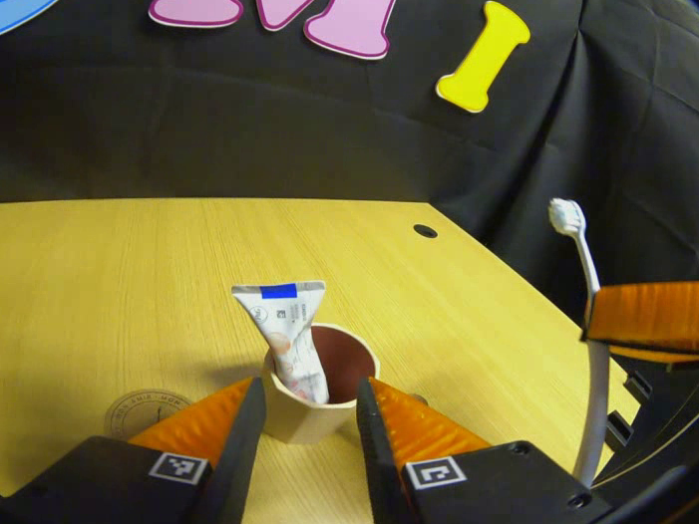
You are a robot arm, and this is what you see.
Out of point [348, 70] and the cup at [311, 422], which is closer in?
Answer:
the cup at [311, 422]
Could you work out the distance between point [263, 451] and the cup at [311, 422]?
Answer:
about 7.2 cm
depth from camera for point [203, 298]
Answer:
about 32.2 cm
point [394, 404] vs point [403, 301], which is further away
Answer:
point [403, 301]
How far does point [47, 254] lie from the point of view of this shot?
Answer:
about 26.7 cm
